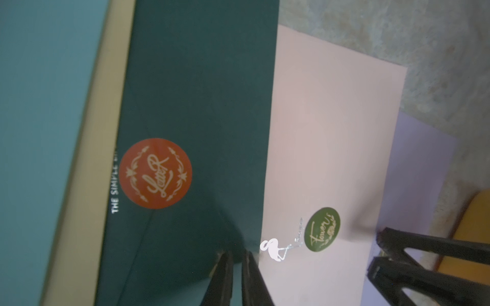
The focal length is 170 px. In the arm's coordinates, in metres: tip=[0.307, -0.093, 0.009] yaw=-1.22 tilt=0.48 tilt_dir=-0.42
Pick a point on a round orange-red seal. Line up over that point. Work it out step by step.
Round orange-red seal: at (155, 173)
Spot straight below the gripper: (239, 255)
Gap right in the image ≈ -0.039 m
Gap up in the image ≈ 0.047 m
Image right, in the arm's axes = (cos(yaw), sin(yaw)) = (cos(-1.22), sin(-1.22)) = (0.344, -0.939)
Image up, in the arm's axes = (-sin(yaw), cos(yaw)) = (0.939, 0.344)
Move = gap right × image right + gap up × image up = -0.039 × (0.344, -0.939) + 0.047 × (0.939, 0.344) = (0.031, 0.053) m
Goal = tip + move = (0.307, -0.093) + (0.031, 0.053) = (0.338, -0.040) m
Distance to move = √(0.031² + 0.053²) = 0.061 m
Lined up to begin with (within 0.02 m)? 0.061 ≥ 0.02, so no
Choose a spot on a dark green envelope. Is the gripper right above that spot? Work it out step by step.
Dark green envelope: at (185, 92)
Spot straight below the gripper: (239, 255)
Gap right in the image ≈ -0.025 m
Gap up in the image ≈ 0.080 m
Image right, in the arm's axes = (cos(yaw), sin(yaw)) = (cos(-1.22), sin(-1.22)) = (0.344, -0.939)
Image up, in the arm's axes = (-sin(yaw), cos(yaw)) = (0.939, 0.344)
Move = gap right × image right + gap up × image up = -0.025 × (0.344, -0.939) + 0.080 × (0.939, 0.344) = (0.067, 0.051) m
Goal = tip + move = (0.307, -0.093) + (0.067, 0.051) = (0.374, -0.042) m
Distance to move = √(0.067² + 0.051²) = 0.084 m
Lined up (within 0.02 m)? 0.084 ≥ 0.02, so no
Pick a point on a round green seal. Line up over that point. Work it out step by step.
Round green seal: at (321, 230)
Spot straight below the gripper: (239, 255)
Gap right in the image ≈ 0.059 m
Gap up in the image ≈ 0.002 m
Image right, in the arm's axes = (cos(yaw), sin(yaw)) = (cos(-1.22), sin(-1.22)) = (0.344, -0.939)
Image up, in the arm's axes = (-sin(yaw), cos(yaw)) = (0.939, 0.344)
Move = gap right × image right + gap up × image up = 0.059 × (0.344, -0.939) + 0.002 × (0.939, 0.344) = (0.022, -0.055) m
Goal = tip + move = (0.307, -0.093) + (0.022, -0.055) = (0.329, -0.148) m
Distance to move = √(0.022² + (-0.055)²) = 0.059 m
Lined up to begin with (within 0.02 m)? 0.059 ≥ 0.02, so no
